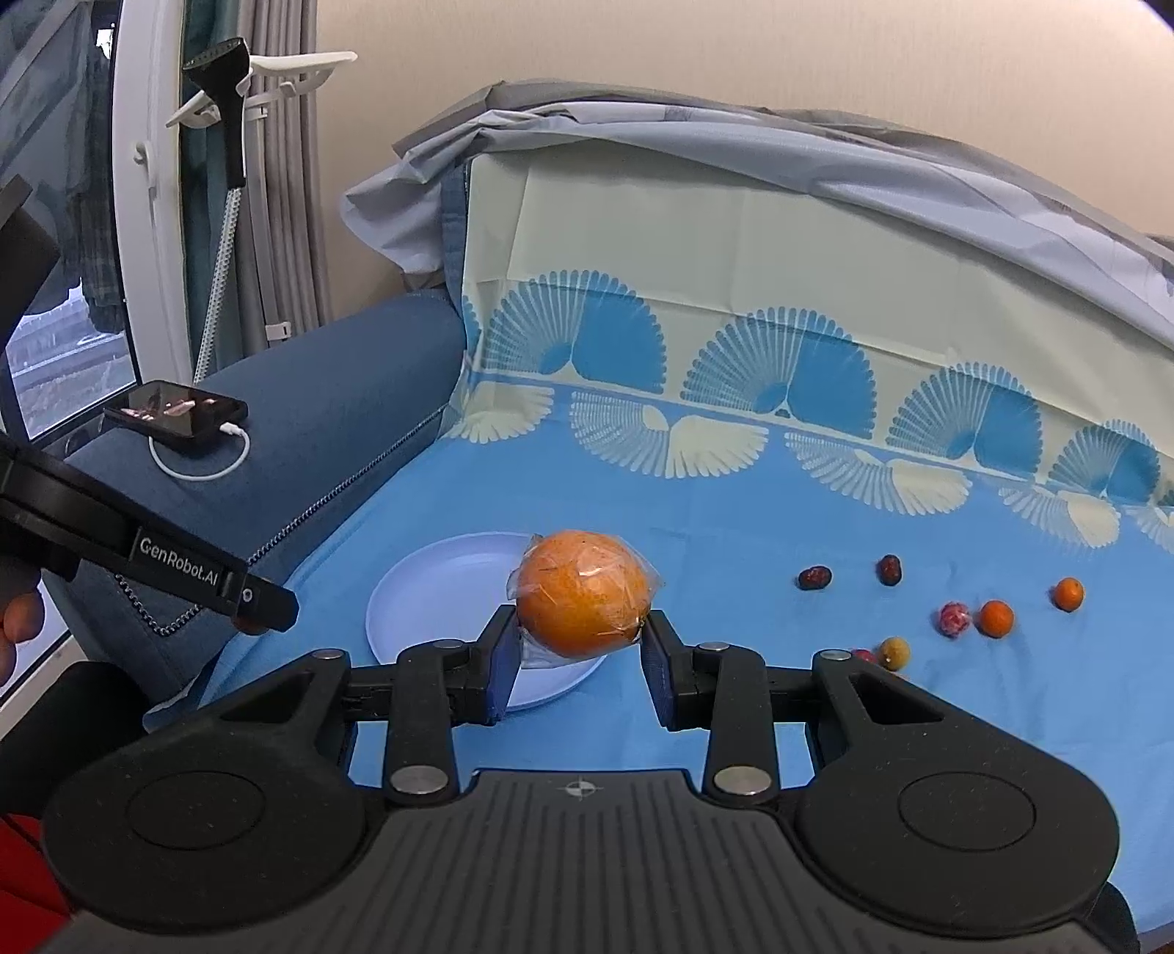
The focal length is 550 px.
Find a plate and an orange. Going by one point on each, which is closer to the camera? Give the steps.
Plate: at (446, 588), depth ~ 45.7 cm
Orange: at (585, 591), depth ~ 13.3 cm
Depths: 13.3 < 45.7
Closer: orange
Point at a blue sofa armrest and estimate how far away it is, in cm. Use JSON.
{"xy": [348, 398], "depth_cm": 54.6}
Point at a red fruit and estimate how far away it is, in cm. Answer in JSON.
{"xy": [955, 617], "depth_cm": 40.0}
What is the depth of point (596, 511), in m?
0.584
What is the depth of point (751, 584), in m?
0.481
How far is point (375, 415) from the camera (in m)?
0.585
